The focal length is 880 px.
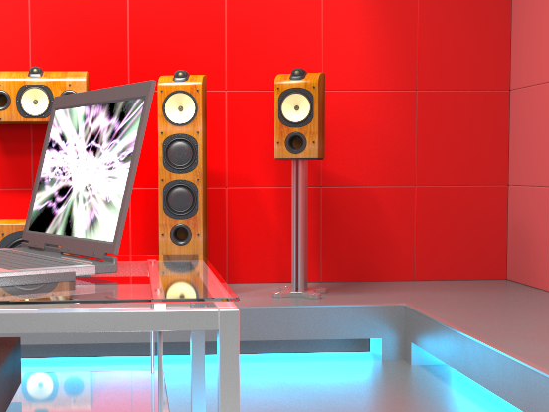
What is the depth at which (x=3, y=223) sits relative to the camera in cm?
384

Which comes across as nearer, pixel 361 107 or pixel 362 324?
pixel 362 324

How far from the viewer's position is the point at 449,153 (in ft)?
15.6

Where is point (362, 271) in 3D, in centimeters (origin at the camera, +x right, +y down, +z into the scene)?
(46, 34, 472)

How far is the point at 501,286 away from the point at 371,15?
1.53m

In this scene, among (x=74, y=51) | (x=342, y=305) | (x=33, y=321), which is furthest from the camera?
(x=74, y=51)

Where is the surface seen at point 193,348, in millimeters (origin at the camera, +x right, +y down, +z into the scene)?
(-146, 258, 1582)

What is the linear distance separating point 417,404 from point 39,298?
2385mm

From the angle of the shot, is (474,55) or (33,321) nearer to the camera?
(33,321)

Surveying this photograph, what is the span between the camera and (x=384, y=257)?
4.73 m

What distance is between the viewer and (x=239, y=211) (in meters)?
4.60

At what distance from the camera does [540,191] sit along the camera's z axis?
4.45m

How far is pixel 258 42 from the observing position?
4579 millimetres

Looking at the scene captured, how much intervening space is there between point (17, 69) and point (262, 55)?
49.3 inches

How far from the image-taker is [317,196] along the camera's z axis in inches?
183

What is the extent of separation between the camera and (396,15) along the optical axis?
4.68 metres

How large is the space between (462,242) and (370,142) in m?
0.73

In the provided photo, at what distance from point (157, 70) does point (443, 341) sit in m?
2.03

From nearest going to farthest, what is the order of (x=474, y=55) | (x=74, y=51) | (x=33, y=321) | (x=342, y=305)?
(x=33, y=321)
(x=342, y=305)
(x=74, y=51)
(x=474, y=55)

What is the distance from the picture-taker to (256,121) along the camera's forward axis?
4.59 m

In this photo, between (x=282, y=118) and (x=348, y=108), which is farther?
(x=348, y=108)

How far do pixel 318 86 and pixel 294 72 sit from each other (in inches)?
5.1

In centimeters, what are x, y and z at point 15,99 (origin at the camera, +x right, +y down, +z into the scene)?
(-125, -52, 417)
